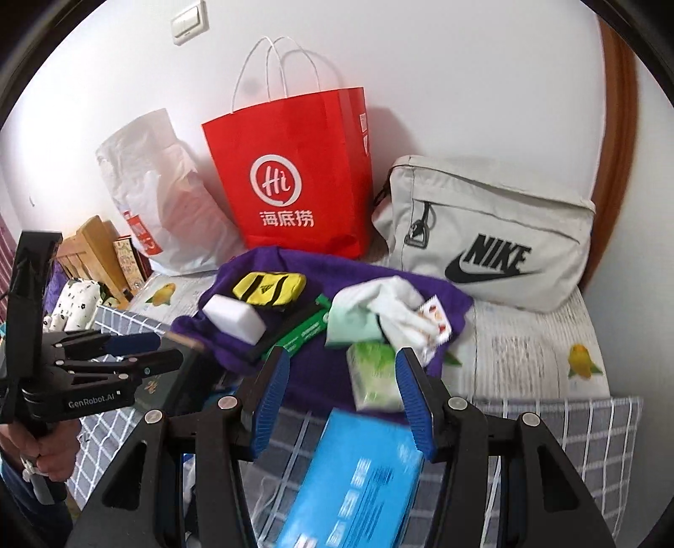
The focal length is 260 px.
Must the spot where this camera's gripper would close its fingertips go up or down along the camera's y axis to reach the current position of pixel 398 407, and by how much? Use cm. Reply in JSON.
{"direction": "down", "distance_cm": 7.8}

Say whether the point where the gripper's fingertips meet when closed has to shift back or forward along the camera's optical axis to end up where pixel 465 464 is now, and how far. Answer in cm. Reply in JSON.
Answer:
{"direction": "back", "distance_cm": 7.9}

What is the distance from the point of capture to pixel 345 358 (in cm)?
30.1

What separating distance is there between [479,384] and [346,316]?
0.607ft

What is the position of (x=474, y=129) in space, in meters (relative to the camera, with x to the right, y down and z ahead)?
(0.219, -0.261, 0.333)

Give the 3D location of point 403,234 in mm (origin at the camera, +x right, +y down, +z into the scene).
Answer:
(85, -73, 351)

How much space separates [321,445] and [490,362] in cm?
22.2

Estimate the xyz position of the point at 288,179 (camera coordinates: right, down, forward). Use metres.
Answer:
(-0.076, -0.151, 0.340)

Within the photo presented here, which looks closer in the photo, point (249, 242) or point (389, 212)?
point (389, 212)

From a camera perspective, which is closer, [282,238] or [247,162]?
[247,162]

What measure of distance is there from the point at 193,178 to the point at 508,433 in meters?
0.551

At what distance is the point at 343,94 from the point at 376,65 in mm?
131

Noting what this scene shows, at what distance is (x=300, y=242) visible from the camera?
417mm

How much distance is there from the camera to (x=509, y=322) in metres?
0.309

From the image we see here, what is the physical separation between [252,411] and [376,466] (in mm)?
148

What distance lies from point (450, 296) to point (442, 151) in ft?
0.823

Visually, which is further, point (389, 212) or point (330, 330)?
point (389, 212)

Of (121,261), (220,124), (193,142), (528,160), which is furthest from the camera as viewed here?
(121,261)

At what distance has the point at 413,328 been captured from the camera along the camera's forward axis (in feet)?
0.880

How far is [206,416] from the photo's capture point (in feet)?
0.217

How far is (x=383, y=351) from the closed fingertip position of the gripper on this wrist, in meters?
0.149

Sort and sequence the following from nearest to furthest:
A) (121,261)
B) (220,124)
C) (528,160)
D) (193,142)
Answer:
(220,124) < (528,160) < (193,142) < (121,261)

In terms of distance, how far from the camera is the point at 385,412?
222mm

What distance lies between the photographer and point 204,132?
1.020 feet

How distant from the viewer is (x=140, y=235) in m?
0.368

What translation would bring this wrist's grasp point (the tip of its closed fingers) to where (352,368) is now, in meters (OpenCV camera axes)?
(0.010, 0.046, 0.125)

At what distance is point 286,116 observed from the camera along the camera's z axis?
0.274 metres
